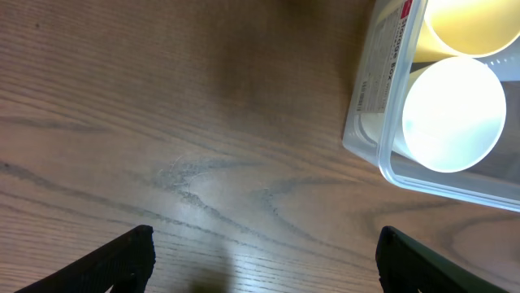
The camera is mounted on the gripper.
the yellow cup at (470, 28) left-right relation to gripper	right
the white cup at (448, 131) left or right of hand	right
axial distance tip to the yellow cup at (470, 28)	142 millimeters
the white cup at (448, 131) forward distance from tips along the tool axis	102 millimeters
